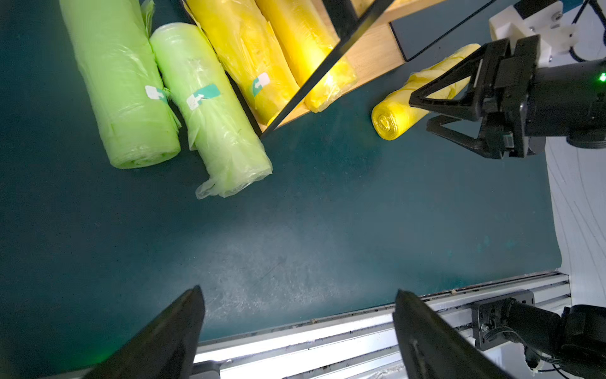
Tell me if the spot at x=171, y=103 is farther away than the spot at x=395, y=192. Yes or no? No.
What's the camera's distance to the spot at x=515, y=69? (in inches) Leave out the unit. 7.5
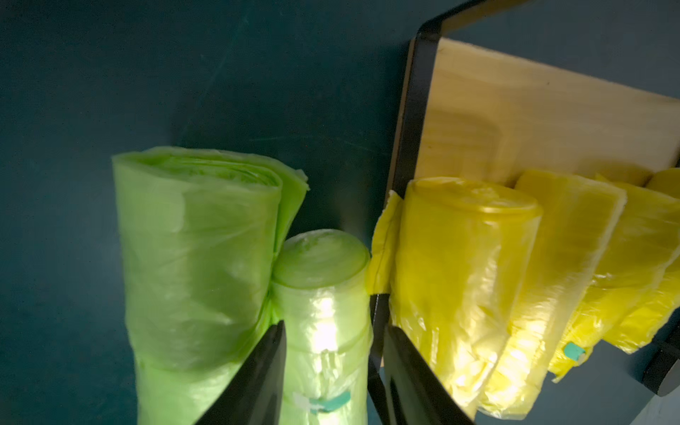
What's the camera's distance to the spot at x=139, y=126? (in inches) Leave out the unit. 3.8
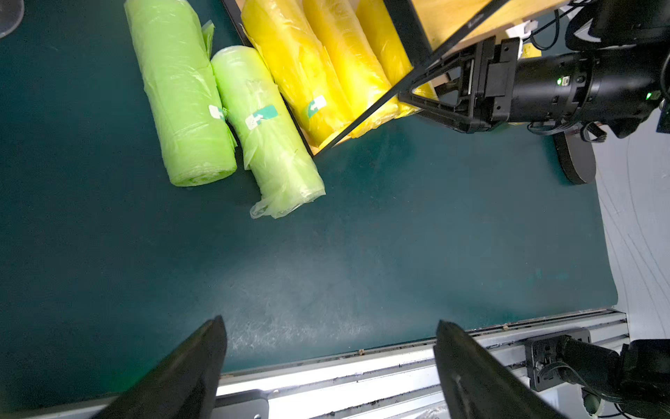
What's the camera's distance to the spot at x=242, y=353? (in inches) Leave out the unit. 8.4
